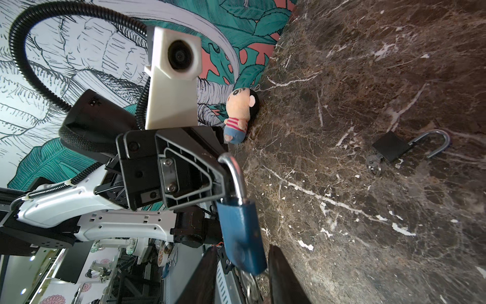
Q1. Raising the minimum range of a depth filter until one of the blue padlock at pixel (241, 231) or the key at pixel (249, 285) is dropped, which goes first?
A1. the blue padlock

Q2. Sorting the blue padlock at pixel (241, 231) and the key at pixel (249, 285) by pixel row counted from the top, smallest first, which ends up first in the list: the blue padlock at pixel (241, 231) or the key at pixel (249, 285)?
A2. the blue padlock

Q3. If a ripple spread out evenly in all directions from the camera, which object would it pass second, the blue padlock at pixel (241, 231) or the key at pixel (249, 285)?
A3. the key

